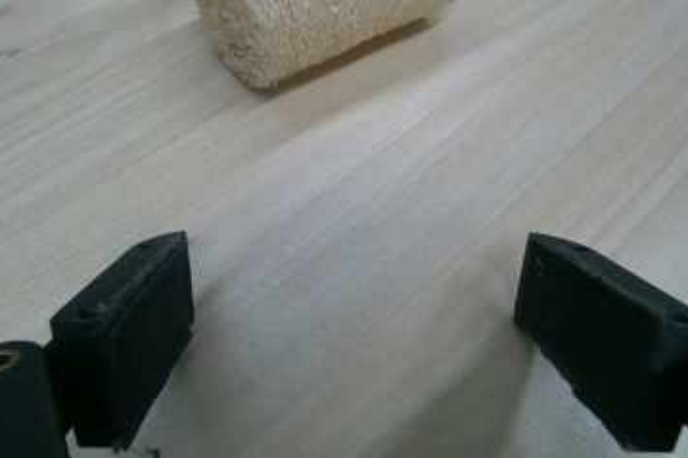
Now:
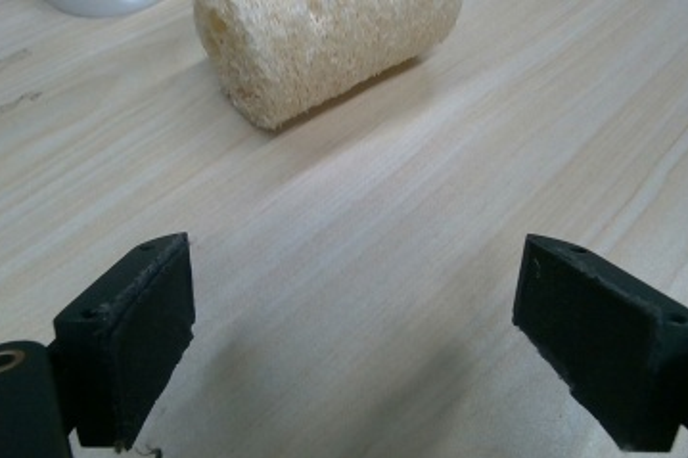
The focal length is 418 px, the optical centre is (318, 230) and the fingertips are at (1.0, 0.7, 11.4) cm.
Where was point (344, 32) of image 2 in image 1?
out of view
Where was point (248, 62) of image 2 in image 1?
[238, 5]
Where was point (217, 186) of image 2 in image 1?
[204, 148]
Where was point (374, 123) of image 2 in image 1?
[378, 87]
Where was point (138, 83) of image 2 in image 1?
[125, 42]
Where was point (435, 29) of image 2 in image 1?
out of view
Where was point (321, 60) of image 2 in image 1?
[320, 7]
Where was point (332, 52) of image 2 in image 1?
[333, 1]
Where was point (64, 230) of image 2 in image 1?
[34, 191]
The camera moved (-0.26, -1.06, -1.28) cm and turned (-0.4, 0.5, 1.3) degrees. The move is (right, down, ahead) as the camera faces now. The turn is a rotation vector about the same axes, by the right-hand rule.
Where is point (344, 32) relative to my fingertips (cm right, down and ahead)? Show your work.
In image 1: out of view, so can't triangulate
Depth by eye ≈ 12.5 cm
Right of the camera = (x - centre x) * depth / focal length = (344 - 318) * 12.5 / 418 = 0.8 cm
Down from the camera = (y - centre y) * depth / focal length = (32 - 230) * 12.5 / 418 = -5.9 cm
Offset = (right, down, depth) - fingertips = (0.8, -5.9, 12.5) - (1.0, 0.7, 11.4) = (-0.2, -6.6, 1.1) cm
Between the fingers? no
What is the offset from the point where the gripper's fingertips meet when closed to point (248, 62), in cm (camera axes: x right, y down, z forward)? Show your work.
In image 1: (238, 5)
Lens distortion: small
With the camera's turn undone = (238, 5) rotated by (0.4, -0.5, -1.3) degrees = (229, 3)
Parallax in y = 3 - 62 = -59 px
Pixels from centre = 3 - 230 = -227 px
Depth = (focal length * move down - pixels from centre * move ahead) / parallax = (418 * (-1.06) - (-227) * (-1.28)) / (-59) = (-443.08 - 290.56) / (-59) = -733.64 / (-59) = 12.4 cm
Right of the camera = (x - centre x) * depth / focal length = (248 - 318) * 12.4 / 418 = -2.1 cm
Down from the camera = (y - centre y) * depth / focal length = (62 - 230) * 12.4 / 418 = -5.0 cm
Offset = (right, down, depth) - fingertips = (-2.1, -5.0, 12.4) - (1.0, 0.7, 11.4) = (-3.1, -5.7, 1.0) cm
Between the fingers? no
